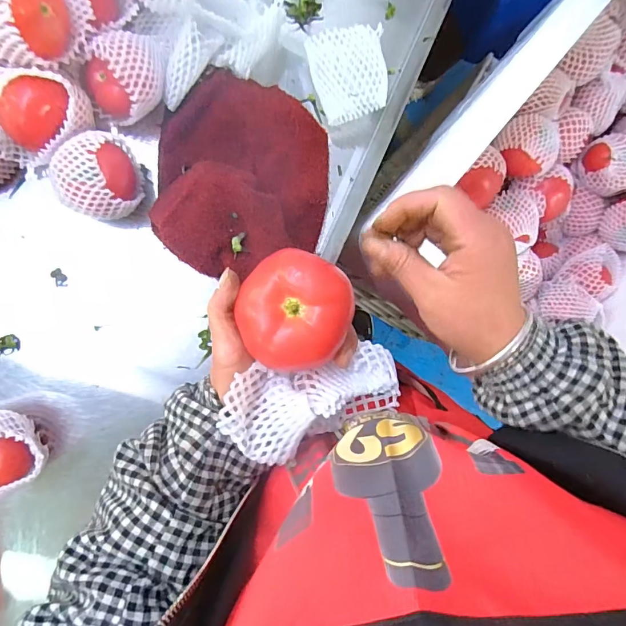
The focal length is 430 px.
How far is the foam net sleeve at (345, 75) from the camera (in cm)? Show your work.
Edges: (333, 27), (353, 121)
Real size ~ 9.9 cm
Size in pixels = sqrt((353 - 333)**2 + (121 - 27)**2) = 96 px
Distance = focal length * real size / size in pixels = 430 * 9.9 / 96 = 44.3 cm
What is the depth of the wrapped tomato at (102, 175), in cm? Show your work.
Edges: (48, 175), (142, 175)
Real size ~ 9.0 cm
Size in pixels = 142 - 48 = 94 px
Distance = focal length * real size / size in pixels = 430 * 9.0 / 94 = 41.2 cm
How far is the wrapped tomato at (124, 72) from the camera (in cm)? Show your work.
Edges: (121, 29), (121, 125)
Real size ~ 9.1 cm
Size in pixels = 125 - 29 = 96 px
Distance = focal length * real size / size in pixels = 430 * 9.1 / 96 = 40.8 cm
